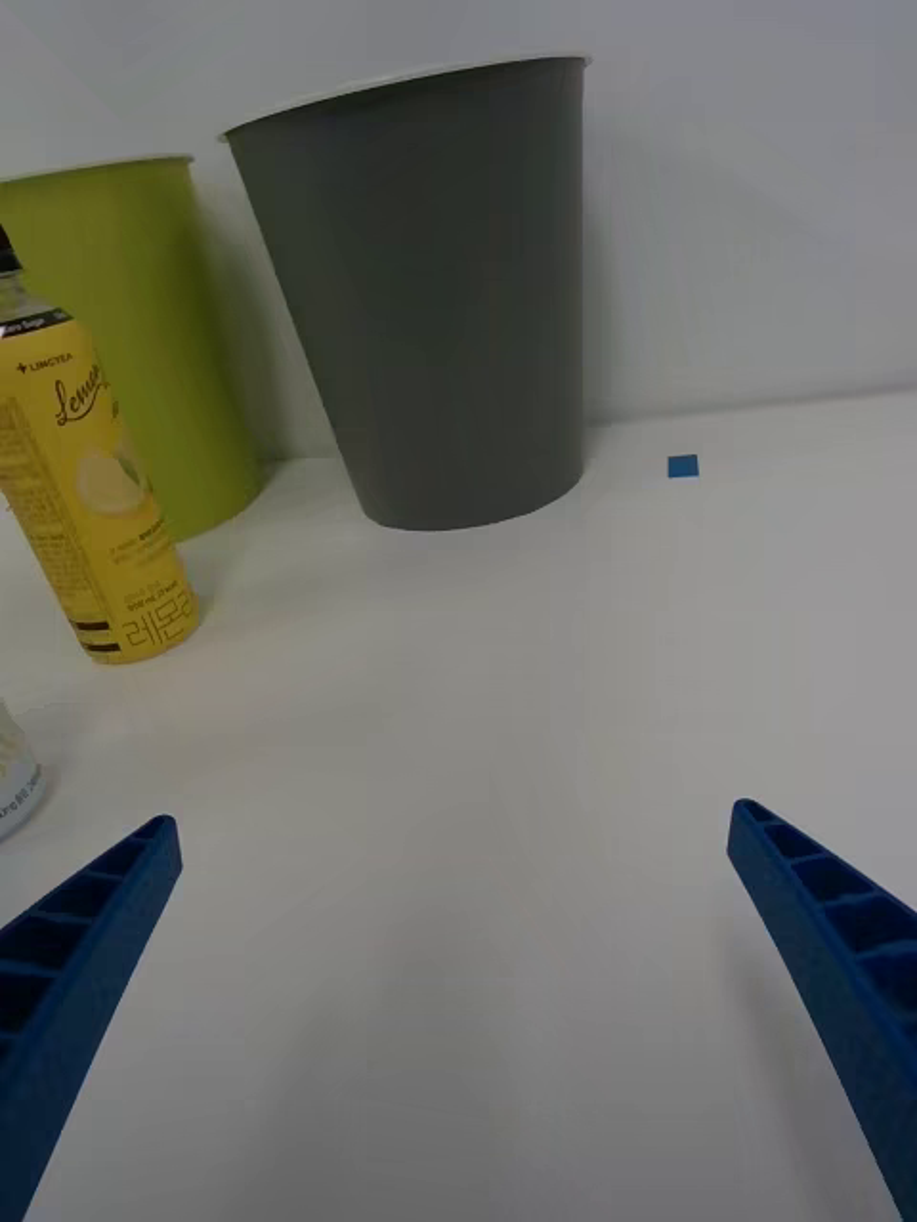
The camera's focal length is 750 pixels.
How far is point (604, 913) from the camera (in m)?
0.217
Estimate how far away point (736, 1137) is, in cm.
16.3
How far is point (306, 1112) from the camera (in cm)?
18.3
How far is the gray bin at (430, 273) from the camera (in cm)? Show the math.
Actual size ≈ 22.9 cm
Edges: (402, 80), (488, 522)
Size in pixels = √((488 − 402)² + (522 − 80)²) = 450 px
Distance = focal length × actual size ÷ size in pixels = 750 × 22.9 ÷ 450 = 38.2 cm
